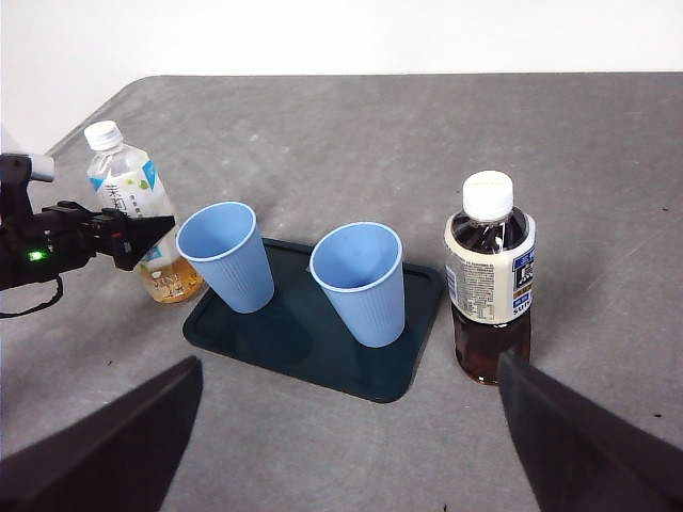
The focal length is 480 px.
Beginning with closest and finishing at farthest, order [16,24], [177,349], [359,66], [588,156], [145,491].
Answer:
[145,491] → [177,349] → [588,156] → [359,66] → [16,24]

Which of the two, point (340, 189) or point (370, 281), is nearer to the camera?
point (370, 281)

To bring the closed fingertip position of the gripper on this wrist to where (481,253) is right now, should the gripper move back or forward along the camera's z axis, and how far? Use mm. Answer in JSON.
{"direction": "forward", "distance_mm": 191}

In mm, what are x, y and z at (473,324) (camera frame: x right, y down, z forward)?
(95, 54, 371)

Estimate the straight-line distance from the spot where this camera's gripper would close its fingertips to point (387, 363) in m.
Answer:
0.345

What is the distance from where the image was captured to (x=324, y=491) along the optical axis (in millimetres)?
397

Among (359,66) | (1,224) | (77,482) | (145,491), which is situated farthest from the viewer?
(359,66)

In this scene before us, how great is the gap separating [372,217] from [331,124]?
0.229 meters

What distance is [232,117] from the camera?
83.0 centimetres

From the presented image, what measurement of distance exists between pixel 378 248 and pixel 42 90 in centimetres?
105.8

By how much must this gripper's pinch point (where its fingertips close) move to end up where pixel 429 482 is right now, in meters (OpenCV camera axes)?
(0.062, 0.152, 0.262)

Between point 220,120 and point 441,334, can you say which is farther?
point 220,120

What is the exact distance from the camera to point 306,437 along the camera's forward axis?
43.0cm

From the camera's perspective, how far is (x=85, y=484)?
77 millimetres

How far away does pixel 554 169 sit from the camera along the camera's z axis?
59.2cm

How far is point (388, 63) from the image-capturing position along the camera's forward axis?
0.807 meters

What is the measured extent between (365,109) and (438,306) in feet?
1.307

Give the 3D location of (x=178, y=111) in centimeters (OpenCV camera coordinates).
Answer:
(-31.4, -26.2, 88.4)

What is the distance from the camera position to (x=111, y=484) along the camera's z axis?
0.084m

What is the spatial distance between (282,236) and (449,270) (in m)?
0.310

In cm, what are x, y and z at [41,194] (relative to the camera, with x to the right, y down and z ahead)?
(-50.4, -9.8, 78.9)

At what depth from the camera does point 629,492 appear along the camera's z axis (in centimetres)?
7.3

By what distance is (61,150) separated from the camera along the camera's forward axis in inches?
34.40

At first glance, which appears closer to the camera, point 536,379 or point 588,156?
point 536,379

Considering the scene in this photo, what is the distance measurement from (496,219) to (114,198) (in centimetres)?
36.6

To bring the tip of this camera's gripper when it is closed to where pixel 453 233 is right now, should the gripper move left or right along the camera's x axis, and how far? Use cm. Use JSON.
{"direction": "right", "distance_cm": 7.0}

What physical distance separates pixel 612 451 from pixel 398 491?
1.136ft
